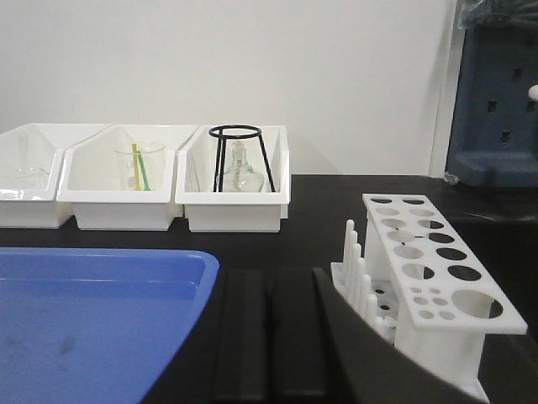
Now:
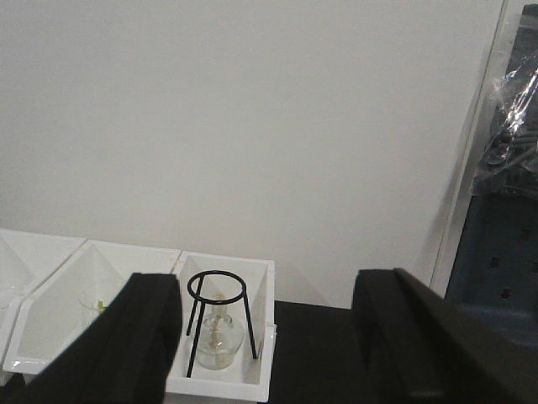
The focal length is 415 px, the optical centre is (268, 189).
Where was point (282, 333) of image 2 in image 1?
[297, 191]
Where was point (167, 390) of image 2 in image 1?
[201, 202]
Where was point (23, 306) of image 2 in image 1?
[67, 152]
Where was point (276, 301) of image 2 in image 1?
[292, 175]
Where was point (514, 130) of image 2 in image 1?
out of view
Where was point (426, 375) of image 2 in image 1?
on the gripper
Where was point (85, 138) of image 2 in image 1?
[100, 31]
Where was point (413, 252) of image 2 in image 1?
[414, 110]
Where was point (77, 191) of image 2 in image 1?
[99, 85]
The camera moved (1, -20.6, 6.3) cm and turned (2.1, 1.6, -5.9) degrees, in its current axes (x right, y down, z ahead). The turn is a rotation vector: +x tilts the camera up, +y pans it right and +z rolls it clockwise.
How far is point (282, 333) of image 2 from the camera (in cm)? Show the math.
Same point in image 1: (297, 191)
Lens distortion: small
Corrected for the turn = (297, 191) rotated by (-2.1, -1.6, 5.9) degrees = (284, 209)
Disparity in y = 209 - 333 = -124 px
Pixels from centre = 209 - 189 = 20 px
Depth = (focal length · move down - pixels from centre · move ahead) / disparity = (415 · (-20.6) - 20 · 6.3) / (-124) = (-8549 - 126) / (-124) = -8675 / (-124) = 70.0 cm
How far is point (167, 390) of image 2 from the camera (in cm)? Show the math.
Same point in image 1: (201, 202)
Lens distortion: small
Corrected for the turn = (201, 202) rotated by (-2.1, -1.6, 5.9) degrees = (187, 210)
Disparity in y = 210 - 390 = -180 px
Pixels from centre = 210 - 189 = 21 px
Depth = (focal length · move down - pixels from centre · move ahead) / disparity = (415 · (-20.6) - 21 · 6.3) / (-180) = (-8549 - 132.3) / (-180) = -8681.3 / (-180) = 48.2 cm
